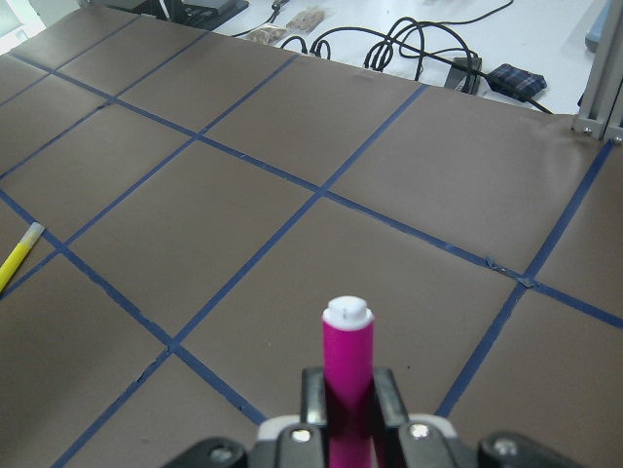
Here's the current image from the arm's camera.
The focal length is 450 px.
How far is the point at (x=513, y=85) from me, looking through this camera, in cm? Roughly is fine.
Answer:
68
Is it the point at (x=151, y=239) or the point at (x=424, y=406) that's farther from the camera?
Answer:
point at (x=151, y=239)
which one closer to camera, the point at (x=160, y=49) or the point at (x=176, y=175)?
Answer:
point at (x=176, y=175)
